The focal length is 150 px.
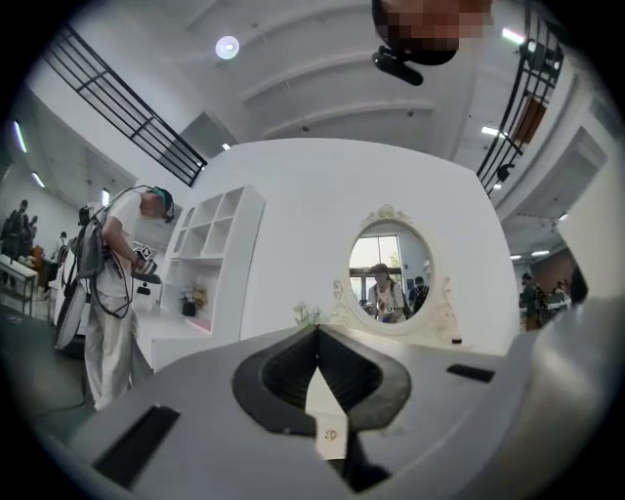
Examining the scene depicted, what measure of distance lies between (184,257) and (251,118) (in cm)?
510.6

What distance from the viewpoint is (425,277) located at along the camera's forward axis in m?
0.659

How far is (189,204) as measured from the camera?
2.116m

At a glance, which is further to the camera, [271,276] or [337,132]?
[337,132]

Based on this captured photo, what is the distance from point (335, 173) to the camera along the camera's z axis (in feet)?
3.721

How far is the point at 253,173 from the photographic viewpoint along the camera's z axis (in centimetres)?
161.3

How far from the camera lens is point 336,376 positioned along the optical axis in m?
0.079

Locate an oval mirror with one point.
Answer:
(391,271)

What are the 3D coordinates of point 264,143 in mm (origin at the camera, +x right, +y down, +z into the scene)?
(-765, -1662, 1921)

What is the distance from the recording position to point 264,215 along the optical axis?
1250 millimetres

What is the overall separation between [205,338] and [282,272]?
63.6 centimetres

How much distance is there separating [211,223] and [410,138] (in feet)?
18.166

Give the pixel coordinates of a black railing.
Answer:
(127, 108)

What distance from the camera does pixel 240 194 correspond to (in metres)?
1.176

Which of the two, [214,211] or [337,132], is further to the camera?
[337,132]

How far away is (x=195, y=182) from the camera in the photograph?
97.91 inches

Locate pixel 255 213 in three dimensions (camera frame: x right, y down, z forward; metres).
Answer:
(-0.501, -0.315, 1.199)

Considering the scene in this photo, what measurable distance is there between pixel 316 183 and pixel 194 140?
4112 mm

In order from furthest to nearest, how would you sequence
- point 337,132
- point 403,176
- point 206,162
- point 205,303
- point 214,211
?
point 337,132 > point 206,162 > point 214,211 > point 205,303 > point 403,176
